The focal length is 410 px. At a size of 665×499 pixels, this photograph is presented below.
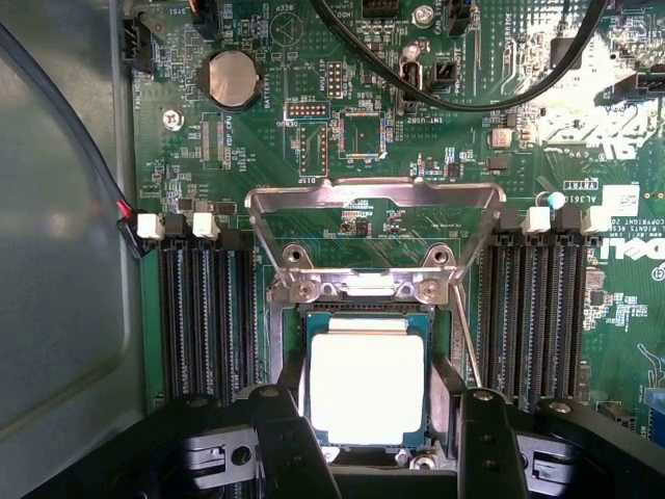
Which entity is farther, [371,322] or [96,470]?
[371,322]

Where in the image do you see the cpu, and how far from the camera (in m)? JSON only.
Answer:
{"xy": [366, 387], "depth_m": 0.152}

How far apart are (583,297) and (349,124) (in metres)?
0.111

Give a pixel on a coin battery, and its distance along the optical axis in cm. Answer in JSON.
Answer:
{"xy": [231, 78], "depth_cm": 15.1}

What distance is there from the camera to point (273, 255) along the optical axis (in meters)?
0.160

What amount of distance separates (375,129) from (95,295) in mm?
118

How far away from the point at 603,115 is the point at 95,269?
7.55 inches

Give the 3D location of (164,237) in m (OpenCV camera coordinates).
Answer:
(-0.061, -0.006, 0.149)

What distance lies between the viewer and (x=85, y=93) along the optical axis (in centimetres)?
13.6

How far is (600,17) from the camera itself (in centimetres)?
13.2

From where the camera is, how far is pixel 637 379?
0.521 ft

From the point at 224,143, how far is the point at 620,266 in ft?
0.523

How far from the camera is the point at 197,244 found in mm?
151

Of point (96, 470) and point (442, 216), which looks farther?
point (442, 216)

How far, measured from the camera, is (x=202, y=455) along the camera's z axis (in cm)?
9.1

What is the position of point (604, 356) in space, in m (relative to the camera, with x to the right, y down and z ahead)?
(0.107, 0.040, 0.158)

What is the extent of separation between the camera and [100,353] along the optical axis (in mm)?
144

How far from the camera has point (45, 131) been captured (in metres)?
0.118

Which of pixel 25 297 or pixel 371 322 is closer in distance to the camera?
pixel 25 297
